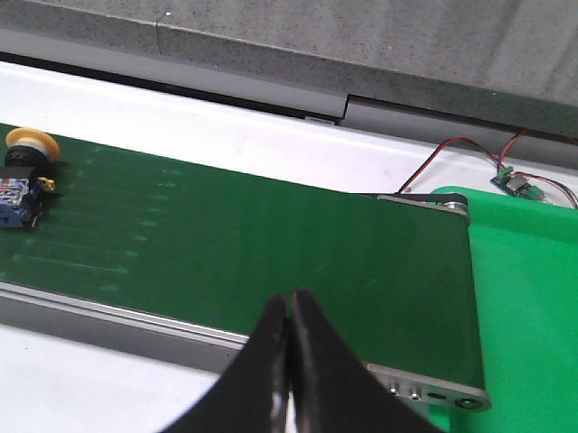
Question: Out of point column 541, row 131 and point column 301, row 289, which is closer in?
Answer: point column 301, row 289

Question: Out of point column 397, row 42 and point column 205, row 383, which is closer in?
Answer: point column 205, row 383

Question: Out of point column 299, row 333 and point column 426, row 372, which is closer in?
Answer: point column 299, row 333

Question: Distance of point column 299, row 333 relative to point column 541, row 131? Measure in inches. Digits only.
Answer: 20.9

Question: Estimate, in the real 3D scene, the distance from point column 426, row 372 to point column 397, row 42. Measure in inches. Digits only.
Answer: 15.1

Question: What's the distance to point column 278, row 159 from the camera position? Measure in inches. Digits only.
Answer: 20.0

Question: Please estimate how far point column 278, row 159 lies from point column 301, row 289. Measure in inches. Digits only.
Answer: 8.7

